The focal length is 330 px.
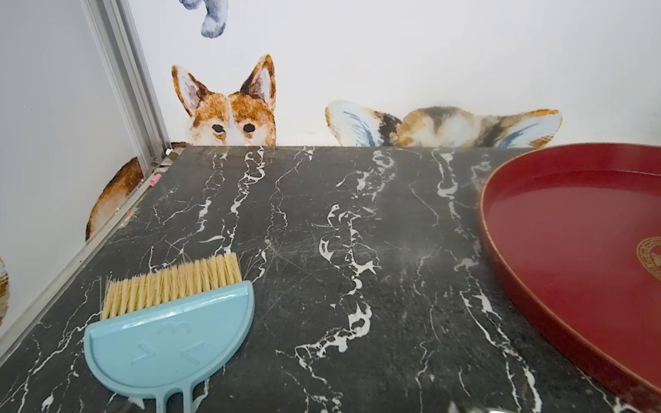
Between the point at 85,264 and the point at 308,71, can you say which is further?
the point at 308,71

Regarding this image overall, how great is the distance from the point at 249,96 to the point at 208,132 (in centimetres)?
8.6

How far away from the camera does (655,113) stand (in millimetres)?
439

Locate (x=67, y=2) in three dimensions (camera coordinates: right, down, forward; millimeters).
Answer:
(-281, -204, 344)

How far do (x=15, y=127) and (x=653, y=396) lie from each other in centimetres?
48.8

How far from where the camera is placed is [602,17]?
39.5cm

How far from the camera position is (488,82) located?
1.432ft

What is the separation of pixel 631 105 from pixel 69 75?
0.64m

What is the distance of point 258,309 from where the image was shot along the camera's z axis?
0.795ft

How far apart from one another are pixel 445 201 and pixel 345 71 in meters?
0.21

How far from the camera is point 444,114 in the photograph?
45.9 centimetres

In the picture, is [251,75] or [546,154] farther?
[251,75]

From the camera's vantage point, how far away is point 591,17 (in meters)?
0.40

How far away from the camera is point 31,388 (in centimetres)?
19.0

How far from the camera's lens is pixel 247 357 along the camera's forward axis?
211 millimetres

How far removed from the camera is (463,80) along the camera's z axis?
0.44m

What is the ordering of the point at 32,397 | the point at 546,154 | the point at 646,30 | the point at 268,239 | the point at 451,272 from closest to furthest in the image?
the point at 32,397, the point at 451,272, the point at 268,239, the point at 546,154, the point at 646,30

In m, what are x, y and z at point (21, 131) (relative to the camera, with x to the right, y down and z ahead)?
(-0.288, -0.065, 0.289)

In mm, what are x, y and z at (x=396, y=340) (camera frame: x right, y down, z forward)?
(43, 85, 222)

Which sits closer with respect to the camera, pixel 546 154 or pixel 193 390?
pixel 193 390

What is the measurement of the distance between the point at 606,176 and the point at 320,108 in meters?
0.33

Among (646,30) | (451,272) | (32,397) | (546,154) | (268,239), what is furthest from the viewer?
(646,30)

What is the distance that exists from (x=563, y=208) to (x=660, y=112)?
22.2 cm
